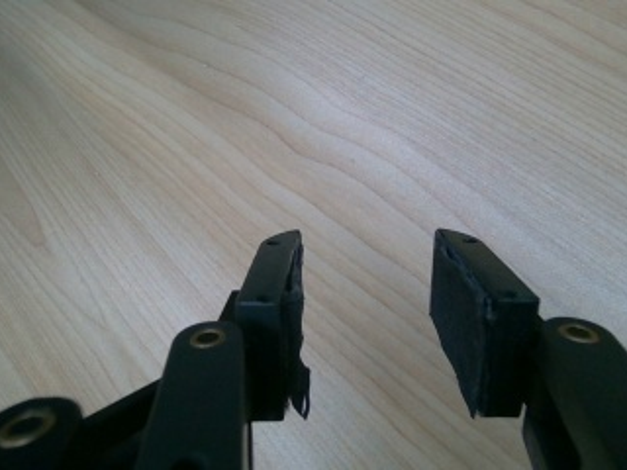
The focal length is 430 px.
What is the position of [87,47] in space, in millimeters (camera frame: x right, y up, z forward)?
(-120, 99, 230)

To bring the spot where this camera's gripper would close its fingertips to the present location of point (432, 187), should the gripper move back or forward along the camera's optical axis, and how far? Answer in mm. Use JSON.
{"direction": "forward", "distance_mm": 55}

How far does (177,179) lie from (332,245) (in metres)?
0.08

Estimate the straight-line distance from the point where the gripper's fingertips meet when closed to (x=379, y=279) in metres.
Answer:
0.05

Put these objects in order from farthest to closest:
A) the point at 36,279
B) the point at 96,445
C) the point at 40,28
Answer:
the point at 40,28
the point at 36,279
the point at 96,445

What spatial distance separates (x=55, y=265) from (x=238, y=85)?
0.12 m

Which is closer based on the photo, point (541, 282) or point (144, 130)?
point (541, 282)

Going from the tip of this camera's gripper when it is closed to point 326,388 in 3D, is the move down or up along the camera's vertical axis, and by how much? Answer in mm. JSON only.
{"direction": "down", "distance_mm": 48}

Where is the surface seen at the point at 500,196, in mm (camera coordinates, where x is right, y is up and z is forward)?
(72, 15, 160)

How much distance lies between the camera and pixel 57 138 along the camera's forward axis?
21.4 centimetres

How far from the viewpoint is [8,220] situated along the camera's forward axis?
0.669ft

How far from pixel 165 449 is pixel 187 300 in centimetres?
12.8

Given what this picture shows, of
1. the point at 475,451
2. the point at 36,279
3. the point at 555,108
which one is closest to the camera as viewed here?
the point at 475,451

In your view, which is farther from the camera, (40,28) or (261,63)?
(40,28)

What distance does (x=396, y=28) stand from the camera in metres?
0.19

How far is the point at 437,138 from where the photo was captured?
0.17 metres

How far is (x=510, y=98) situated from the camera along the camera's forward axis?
6.77 inches

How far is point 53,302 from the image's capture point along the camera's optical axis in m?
0.18

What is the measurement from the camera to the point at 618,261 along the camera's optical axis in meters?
0.14

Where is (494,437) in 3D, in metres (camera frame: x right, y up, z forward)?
(0.059, -0.066, 0.136)

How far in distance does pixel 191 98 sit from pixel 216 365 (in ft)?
0.56

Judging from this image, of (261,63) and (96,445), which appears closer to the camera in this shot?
(96,445)

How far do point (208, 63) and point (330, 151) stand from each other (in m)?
0.08

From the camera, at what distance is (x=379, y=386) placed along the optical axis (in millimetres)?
149

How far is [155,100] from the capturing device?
20.9 cm

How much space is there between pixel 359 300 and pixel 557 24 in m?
0.15

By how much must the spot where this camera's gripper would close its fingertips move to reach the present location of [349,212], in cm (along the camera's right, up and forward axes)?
(0.1, 1.5, 5.9)
